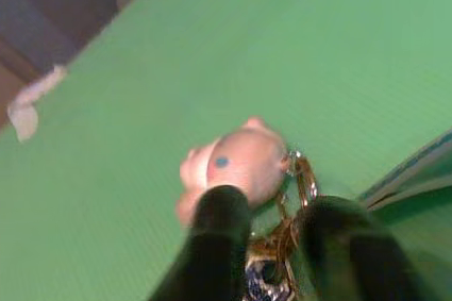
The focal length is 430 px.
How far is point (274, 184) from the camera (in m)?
0.14
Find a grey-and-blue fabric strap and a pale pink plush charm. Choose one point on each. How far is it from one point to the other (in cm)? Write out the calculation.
Grey-and-blue fabric strap: pixel (402, 182), depth ≈ 12.4 cm
Pale pink plush charm: pixel (246, 160), depth ≈ 13.6 cm
Offset across the image ≈ 4.6 cm
Depth offset = 13.6 − 12.4 = 1.2 cm
Total distance = √(offset across the image² + depth offset²) = √(4.6² + 1.2²) = 4.8 cm
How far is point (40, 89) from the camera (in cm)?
30.2
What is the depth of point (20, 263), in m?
0.21
